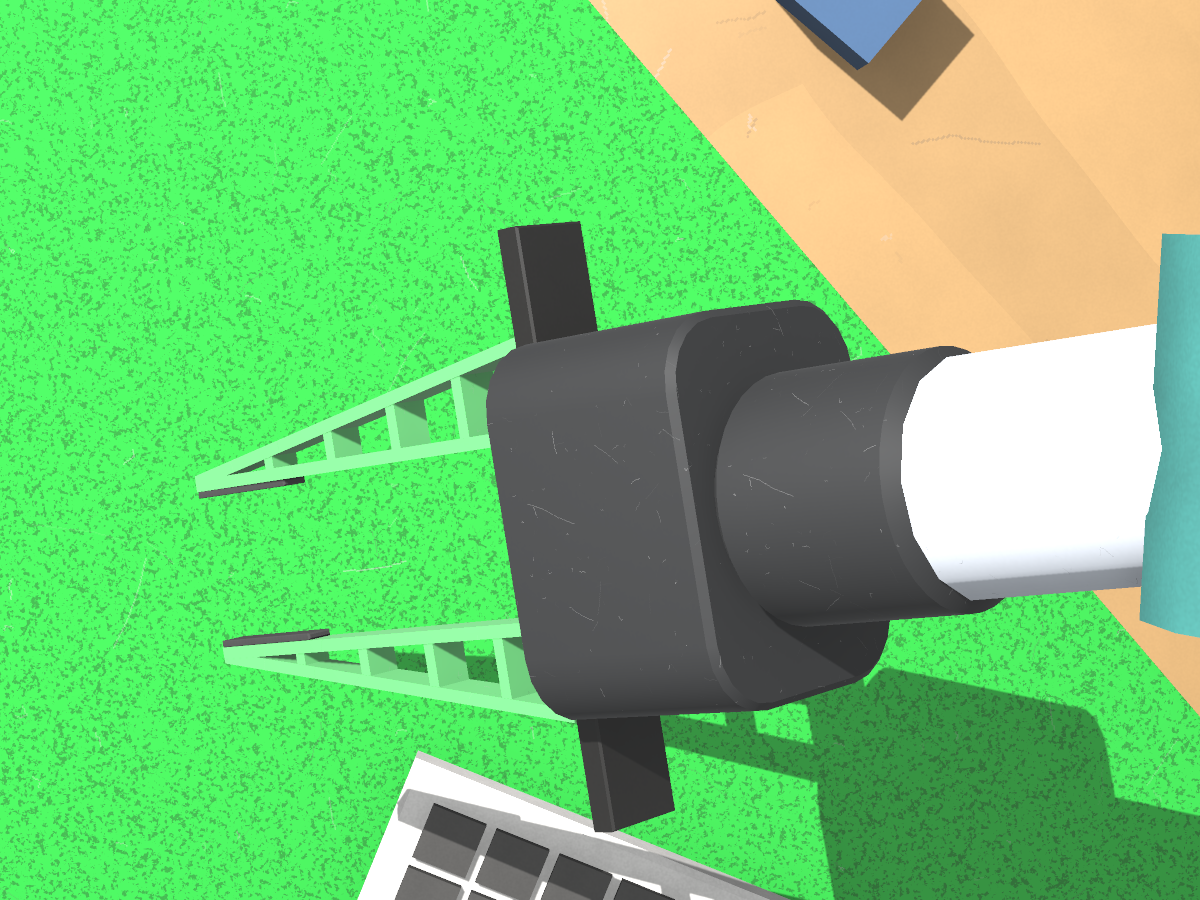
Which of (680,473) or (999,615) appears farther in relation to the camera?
(999,615)

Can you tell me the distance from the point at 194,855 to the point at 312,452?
0.12 metres

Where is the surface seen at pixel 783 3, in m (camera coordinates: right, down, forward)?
(0.050, -0.123, 0.703)

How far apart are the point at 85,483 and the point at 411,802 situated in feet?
0.42

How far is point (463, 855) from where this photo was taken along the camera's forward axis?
2.343ft

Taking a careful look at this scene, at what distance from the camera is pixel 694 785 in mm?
730

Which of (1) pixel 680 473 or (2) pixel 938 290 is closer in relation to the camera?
(1) pixel 680 473

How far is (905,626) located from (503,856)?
0.13 metres

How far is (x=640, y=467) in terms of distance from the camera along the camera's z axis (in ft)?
1.57

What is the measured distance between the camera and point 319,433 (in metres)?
0.57

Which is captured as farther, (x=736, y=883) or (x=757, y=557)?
(x=736, y=883)

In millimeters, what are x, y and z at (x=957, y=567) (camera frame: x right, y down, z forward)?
(63, 21, 449)

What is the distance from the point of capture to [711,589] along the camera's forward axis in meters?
0.47

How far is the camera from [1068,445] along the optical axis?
0.42m

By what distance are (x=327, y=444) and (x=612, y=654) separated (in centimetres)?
11.3

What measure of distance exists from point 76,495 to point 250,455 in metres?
0.15

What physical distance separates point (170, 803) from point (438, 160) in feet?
0.65

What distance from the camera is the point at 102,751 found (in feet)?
2.39

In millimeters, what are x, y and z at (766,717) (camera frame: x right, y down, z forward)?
(47, 76, 728)

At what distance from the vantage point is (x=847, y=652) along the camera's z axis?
19.79 inches

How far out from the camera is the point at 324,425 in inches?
22.59
